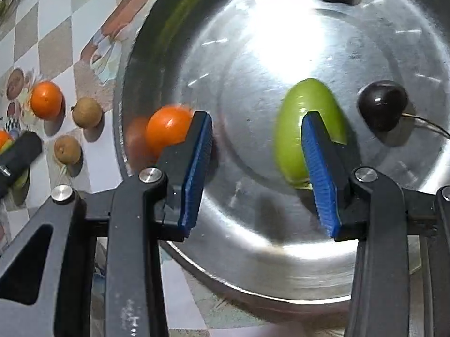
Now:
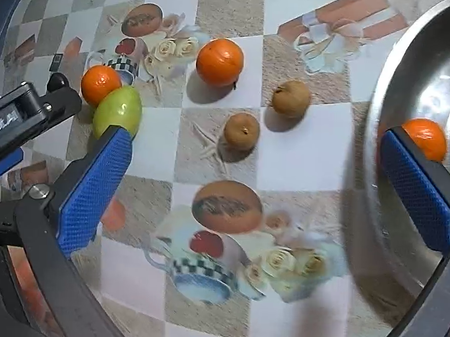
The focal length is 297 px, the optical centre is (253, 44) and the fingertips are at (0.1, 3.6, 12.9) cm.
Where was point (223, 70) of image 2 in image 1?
[43, 108]
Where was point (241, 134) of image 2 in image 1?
[61, 154]
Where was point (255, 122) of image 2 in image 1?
[72, 141]
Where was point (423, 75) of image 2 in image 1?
[177, 51]
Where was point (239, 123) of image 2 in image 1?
[57, 146]
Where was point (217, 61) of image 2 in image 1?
[37, 102]
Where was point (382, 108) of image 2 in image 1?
[122, 103]
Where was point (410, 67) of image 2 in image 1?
[150, 53]
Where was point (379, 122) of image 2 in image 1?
[121, 117]
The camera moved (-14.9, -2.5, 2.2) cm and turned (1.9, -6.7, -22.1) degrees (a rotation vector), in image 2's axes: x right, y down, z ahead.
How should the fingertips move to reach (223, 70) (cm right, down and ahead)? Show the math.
Match in image 1: (43, 108)
Lens distortion: too large to triangulate
Depth: about 21.1 cm
Right of the camera = (x - centre x) * depth / focal length = (223 - 253) * 21.1 / 297 = -2.1 cm
Down from the camera = (y - centre y) * depth / focal length = (70 - 44) * 21.1 / 297 = 1.8 cm
Offset = (right, down, depth) - fingertips = (-2.1, 1.8, 21.1) - (0.1, 3.6, 12.9) = (-2.2, -1.8, 8.2) cm
Between the fingers? no
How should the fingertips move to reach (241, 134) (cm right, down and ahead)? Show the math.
Match in image 1: (61, 154)
Lens distortion: too large to triangulate
Depth: about 18.9 cm
Right of the camera: about -0.7 cm
Down from the camera: about 5.9 cm
Offset = (right, down, depth) - fingertips = (-0.7, 5.9, 18.9) - (0.1, 3.6, 12.9) = (-0.8, 2.3, 6.0) cm
Between the fingers? no
